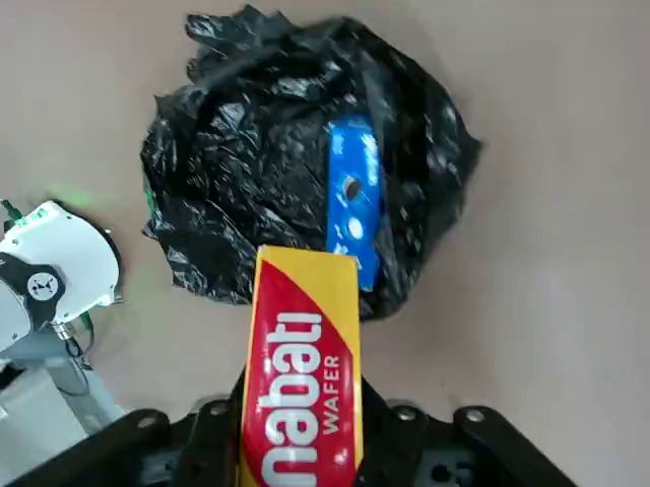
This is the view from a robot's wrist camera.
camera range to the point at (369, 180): 14.6 inches
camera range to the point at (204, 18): 16.1 inches
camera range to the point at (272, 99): 16.4 inches
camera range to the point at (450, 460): 3.7 inches
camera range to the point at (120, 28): 17.5 inches
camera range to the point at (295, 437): 3.6 inches
